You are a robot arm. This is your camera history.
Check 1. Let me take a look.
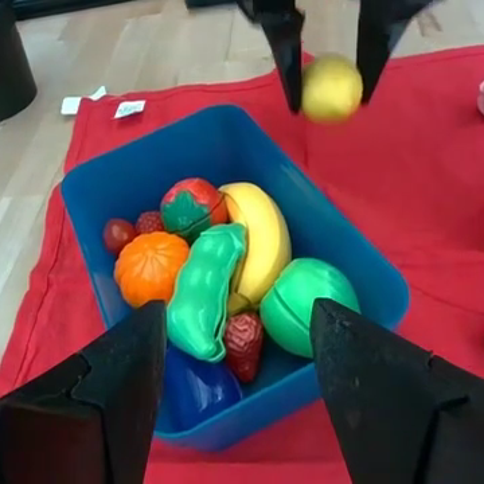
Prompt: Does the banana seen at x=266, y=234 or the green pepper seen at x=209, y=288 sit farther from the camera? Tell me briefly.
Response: The banana is more distant.

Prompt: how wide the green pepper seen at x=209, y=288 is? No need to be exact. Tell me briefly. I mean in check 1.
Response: Looks like 27 millimetres.

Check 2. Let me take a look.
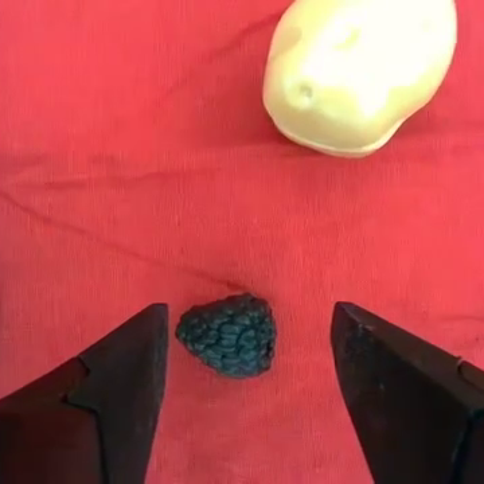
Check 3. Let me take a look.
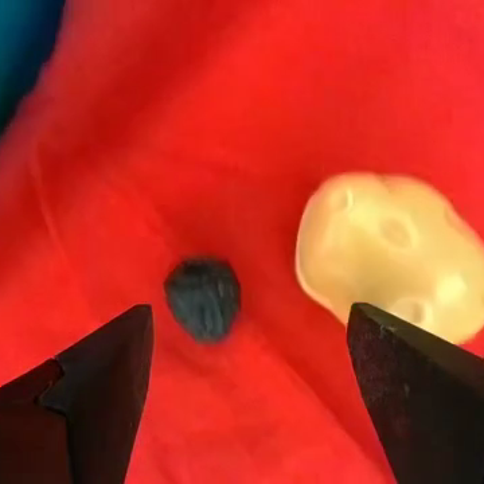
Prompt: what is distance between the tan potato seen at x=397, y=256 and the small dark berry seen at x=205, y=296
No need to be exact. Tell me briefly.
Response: Somewhere around 57 millimetres.

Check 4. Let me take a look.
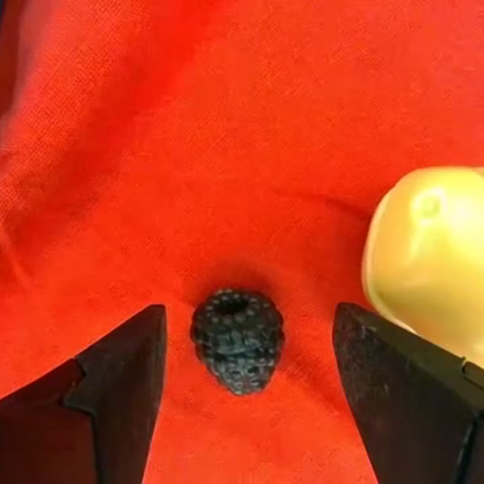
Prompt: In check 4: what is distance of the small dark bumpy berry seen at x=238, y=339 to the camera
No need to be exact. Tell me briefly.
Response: Looks like 112 millimetres.

